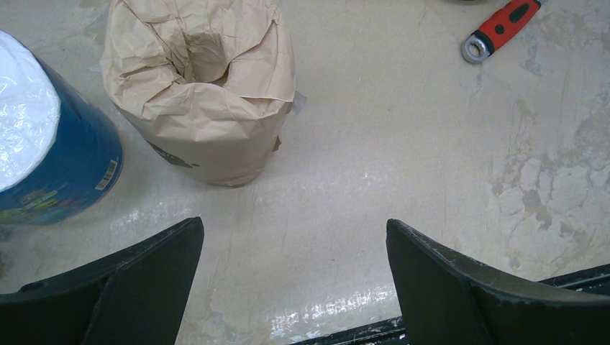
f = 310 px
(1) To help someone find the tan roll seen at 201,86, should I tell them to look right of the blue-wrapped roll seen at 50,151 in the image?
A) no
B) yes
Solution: B
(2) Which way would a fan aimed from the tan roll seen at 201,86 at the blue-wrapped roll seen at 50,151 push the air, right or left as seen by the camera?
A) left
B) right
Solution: A
